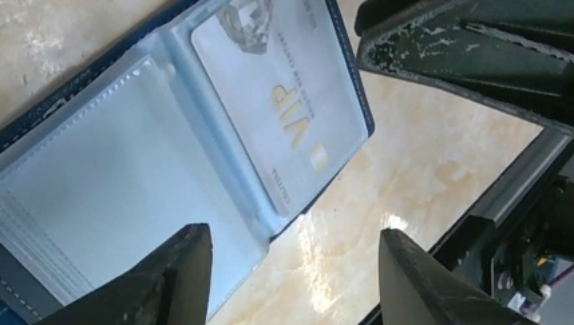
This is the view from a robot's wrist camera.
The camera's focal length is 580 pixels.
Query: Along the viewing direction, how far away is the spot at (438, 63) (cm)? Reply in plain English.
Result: Close to 18.7 cm.
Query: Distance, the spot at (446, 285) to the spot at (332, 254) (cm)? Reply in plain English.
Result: Looks like 18.0 cm.
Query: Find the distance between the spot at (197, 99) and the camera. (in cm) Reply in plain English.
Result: The camera is 18.5 cm from the spot at (197, 99).
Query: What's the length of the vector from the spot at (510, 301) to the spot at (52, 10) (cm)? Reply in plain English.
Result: It's about 41.1 cm.
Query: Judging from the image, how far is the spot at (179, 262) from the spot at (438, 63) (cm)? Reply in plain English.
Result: Close to 11.4 cm.
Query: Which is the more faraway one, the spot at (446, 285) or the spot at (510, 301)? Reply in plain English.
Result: That's the spot at (510, 301).
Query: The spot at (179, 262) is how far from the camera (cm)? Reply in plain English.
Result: It's about 11.3 cm away.
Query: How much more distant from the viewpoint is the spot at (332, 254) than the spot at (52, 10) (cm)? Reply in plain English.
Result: Just about 12.3 cm.
